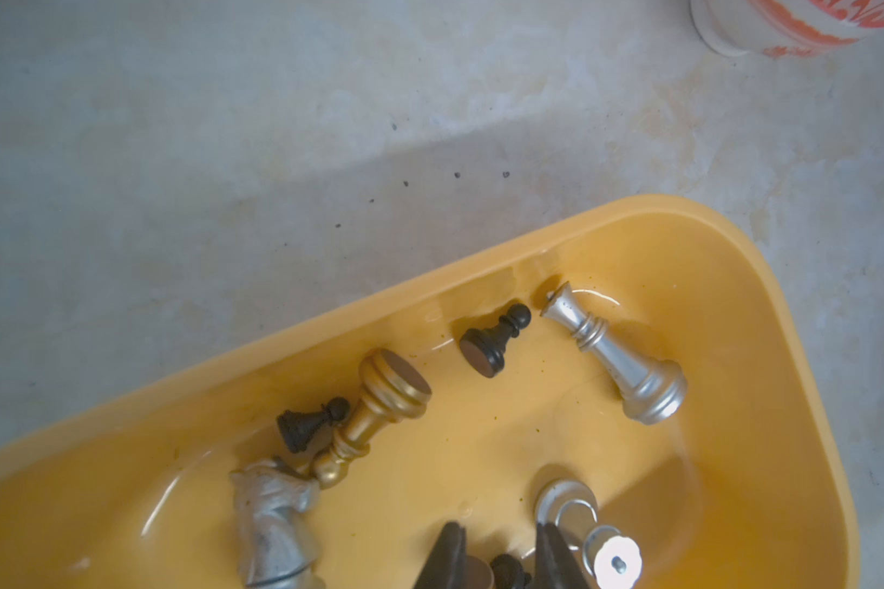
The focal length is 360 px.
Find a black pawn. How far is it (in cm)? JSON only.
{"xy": [483, 343], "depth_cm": 14.3}
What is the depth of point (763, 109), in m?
0.205
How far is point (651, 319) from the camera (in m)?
0.165
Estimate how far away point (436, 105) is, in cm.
16.1
